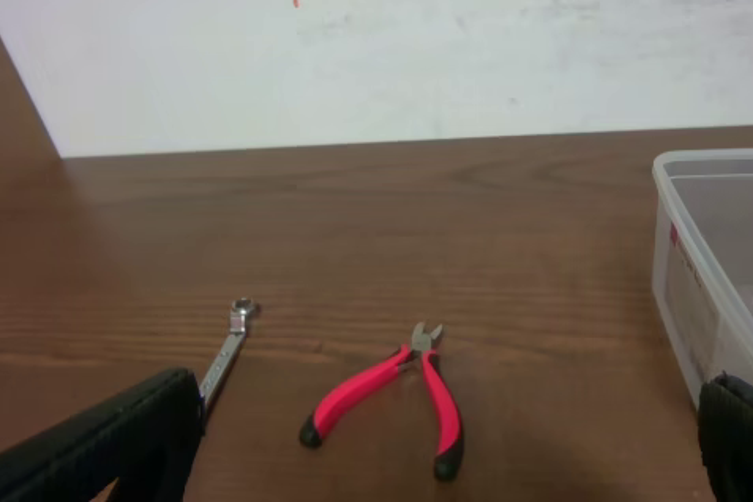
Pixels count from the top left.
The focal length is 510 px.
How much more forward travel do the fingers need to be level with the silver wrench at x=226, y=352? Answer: ~18.7 centimetres.
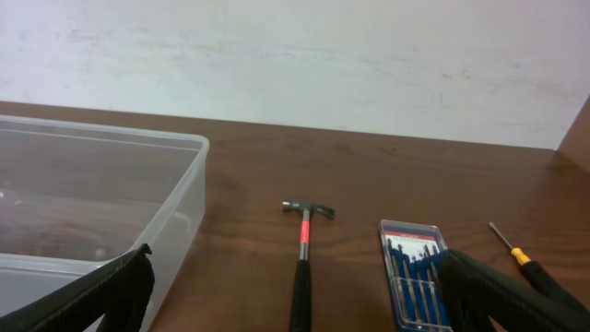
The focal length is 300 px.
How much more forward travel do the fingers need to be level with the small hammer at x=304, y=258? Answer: ~17.8 centimetres.
